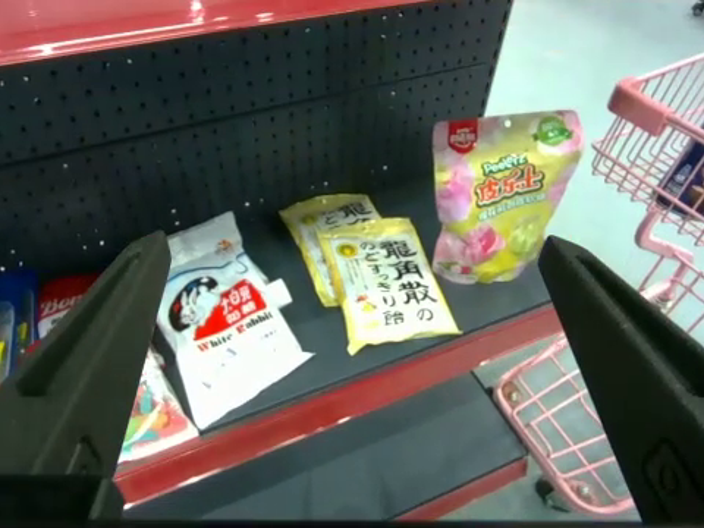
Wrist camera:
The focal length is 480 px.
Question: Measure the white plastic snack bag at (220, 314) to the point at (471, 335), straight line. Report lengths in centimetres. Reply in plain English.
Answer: The estimated distance from the point at (471, 335) to the white plastic snack bag at (220, 314) is 28.7 centimetres.

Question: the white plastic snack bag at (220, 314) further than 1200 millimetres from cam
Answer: no

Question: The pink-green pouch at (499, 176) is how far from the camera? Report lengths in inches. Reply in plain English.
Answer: The pink-green pouch at (499, 176) has a depth from the camera of 21.3 inches.

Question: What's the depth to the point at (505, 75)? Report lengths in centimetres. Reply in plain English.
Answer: The estimated depth of the point at (505, 75) from the camera is 238.0 centimetres.

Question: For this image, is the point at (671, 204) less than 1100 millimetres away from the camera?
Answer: yes

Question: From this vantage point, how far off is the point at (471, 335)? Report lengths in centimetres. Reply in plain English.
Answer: Along the camera's viewing axis, the point at (471, 335) is 56.5 centimetres out.

